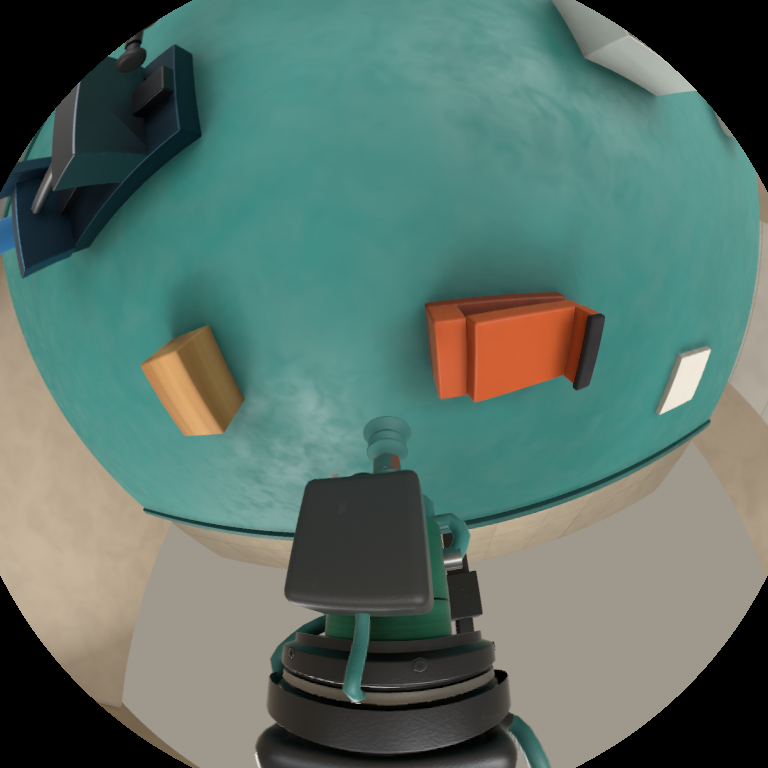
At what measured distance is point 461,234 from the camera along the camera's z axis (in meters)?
0.145

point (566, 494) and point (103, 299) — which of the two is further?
point (566, 494)

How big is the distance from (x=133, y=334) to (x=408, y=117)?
312 mm

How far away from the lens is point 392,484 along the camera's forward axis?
0.060m

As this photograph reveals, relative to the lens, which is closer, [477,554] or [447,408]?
[447,408]

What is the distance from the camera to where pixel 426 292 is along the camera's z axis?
169mm

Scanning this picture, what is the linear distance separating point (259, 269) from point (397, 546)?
0.603 feet

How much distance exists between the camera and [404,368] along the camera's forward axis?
20.3cm

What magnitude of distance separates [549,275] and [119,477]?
2.930 ft

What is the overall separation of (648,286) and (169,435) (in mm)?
588

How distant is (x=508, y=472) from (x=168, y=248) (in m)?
0.426

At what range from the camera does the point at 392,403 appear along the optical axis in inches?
8.79

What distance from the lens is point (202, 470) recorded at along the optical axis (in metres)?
0.300

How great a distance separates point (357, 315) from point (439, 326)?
6.5 cm

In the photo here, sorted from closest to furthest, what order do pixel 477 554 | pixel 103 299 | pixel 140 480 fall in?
pixel 103 299, pixel 140 480, pixel 477 554

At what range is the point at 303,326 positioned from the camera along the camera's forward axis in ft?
0.601

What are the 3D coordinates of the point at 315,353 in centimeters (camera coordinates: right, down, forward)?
(-5.3, -2.4, 19.6)

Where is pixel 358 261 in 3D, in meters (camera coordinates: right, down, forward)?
(-0.017, -0.081, 0.157)

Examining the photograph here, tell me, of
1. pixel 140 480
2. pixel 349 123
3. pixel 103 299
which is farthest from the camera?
pixel 140 480

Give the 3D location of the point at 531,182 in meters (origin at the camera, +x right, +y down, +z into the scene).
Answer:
(0.100, -0.137, 0.118)

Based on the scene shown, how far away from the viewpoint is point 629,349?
0.185 metres

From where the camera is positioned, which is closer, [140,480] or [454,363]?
[454,363]

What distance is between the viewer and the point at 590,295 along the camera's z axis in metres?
0.160
